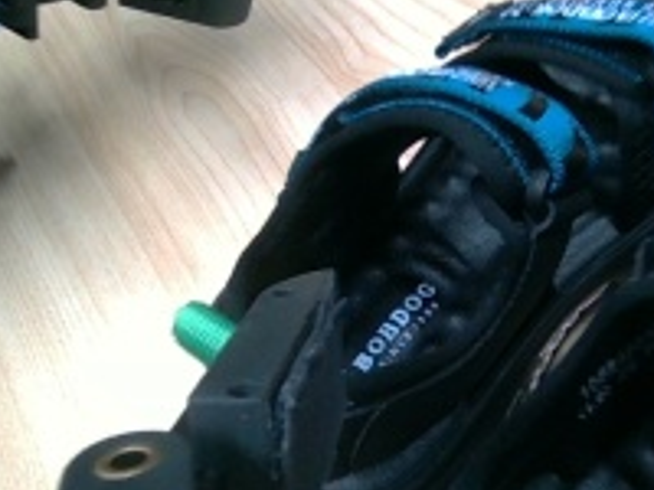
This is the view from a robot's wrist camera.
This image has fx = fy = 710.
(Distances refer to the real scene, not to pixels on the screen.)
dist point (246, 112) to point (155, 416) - 11.9 cm
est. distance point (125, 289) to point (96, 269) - 1.8 cm
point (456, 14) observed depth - 26.9 cm
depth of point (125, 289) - 26.3 cm
